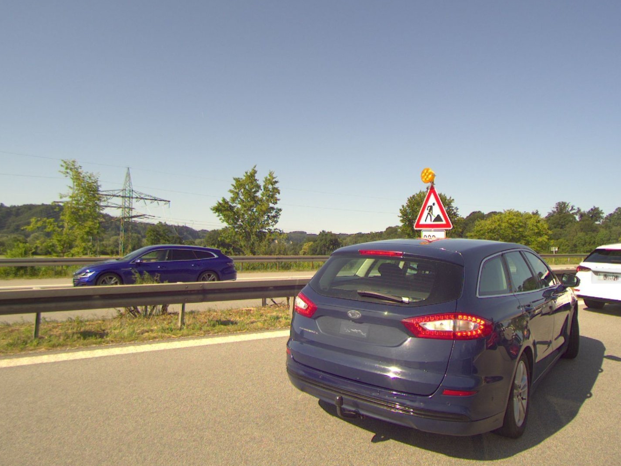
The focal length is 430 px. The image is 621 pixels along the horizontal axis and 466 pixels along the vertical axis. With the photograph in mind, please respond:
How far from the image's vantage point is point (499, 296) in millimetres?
3367

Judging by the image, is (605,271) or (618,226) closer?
(605,271)

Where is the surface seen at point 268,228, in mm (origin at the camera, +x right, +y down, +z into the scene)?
(-2895, -292, 29679)

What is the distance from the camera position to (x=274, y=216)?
28.1 meters

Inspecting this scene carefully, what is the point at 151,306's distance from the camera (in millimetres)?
7453

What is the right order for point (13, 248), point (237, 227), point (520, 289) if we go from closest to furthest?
point (520, 289) → point (13, 248) → point (237, 227)

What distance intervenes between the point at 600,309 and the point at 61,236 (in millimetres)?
21141

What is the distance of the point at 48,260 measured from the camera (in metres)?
16.8

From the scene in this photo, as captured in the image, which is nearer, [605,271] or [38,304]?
[38,304]

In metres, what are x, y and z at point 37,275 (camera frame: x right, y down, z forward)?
(-10.55, 1.57, 16.32)

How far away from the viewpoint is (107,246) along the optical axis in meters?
20.4

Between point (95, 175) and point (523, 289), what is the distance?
22922 millimetres

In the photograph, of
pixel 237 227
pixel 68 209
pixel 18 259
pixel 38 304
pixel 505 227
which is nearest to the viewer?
pixel 38 304

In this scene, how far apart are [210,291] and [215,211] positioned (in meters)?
21.6

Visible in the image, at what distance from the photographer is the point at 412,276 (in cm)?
385

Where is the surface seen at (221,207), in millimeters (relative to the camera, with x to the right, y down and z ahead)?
(-5814, -1610, 27750)

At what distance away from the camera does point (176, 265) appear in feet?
42.1

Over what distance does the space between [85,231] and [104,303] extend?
57.5ft

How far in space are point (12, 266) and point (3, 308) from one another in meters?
16.0

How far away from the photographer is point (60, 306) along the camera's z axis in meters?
5.54

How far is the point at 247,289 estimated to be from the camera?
6.99m

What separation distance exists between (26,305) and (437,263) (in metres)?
5.14

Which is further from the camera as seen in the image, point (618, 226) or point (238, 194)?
point (618, 226)
